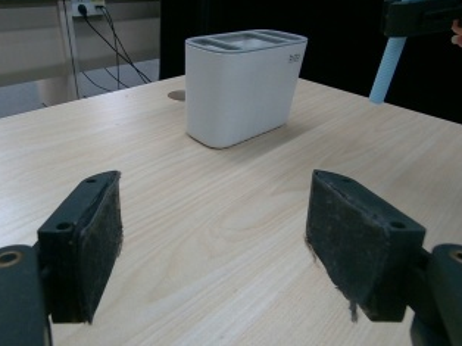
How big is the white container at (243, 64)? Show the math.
Real size ≈ 13.7 cm
Opposite edges: (246, 31), (246, 139)
Apparent size = 139 − 31 = 108 px
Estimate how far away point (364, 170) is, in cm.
34.9
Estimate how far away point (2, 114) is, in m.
1.901
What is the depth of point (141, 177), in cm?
32.1
